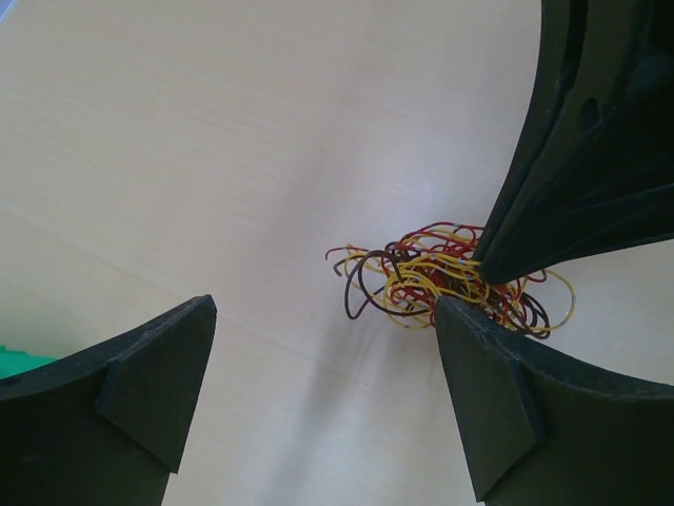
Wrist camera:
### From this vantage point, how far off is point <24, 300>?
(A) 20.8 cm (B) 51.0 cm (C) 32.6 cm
(C) 32.6 cm

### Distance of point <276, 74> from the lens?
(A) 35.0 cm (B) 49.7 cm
(A) 35.0 cm

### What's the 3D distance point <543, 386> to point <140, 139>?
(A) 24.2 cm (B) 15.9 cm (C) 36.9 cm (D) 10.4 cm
(C) 36.9 cm

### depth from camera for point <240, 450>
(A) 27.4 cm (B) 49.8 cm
(A) 27.4 cm

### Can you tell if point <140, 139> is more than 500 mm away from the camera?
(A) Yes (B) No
(B) No

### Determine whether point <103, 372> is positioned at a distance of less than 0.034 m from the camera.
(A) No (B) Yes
(A) No

